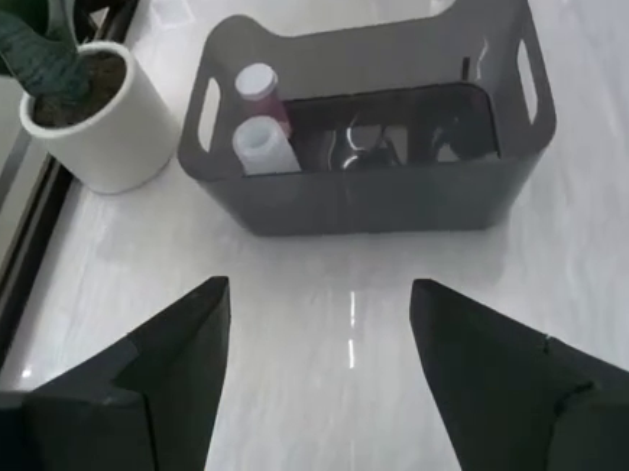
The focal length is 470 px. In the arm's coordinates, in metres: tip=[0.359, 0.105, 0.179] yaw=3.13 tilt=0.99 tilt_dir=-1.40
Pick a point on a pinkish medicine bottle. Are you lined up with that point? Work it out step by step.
Pinkish medicine bottle: at (255, 83)
Spot straight below the gripper: (392, 438)
Gap right in the image ≈ -0.052 m
Gap up in the image ≈ 0.199 m
Image right, in the arm's axes = (cos(yaw), sin(yaw)) = (cos(3.13), sin(3.13)) = (-1.000, 0.012)
Image up, in the arm's axes = (-sin(yaw), cos(yaw)) = (-0.012, -1.000)
Move = gap right × image right + gap up × image up = -0.052 × (-1.000, 0.012) + 0.199 × (-0.012, -1.000) = (0.050, -0.200) m
Goal = tip + move = (0.359, 0.105) + (0.050, -0.200) = (0.409, -0.095) m
Distance to move = √(0.050² + (-0.200)²) = 0.206 m
Lined up (within 0.02 m)? 0.206 ≥ 0.02, so no
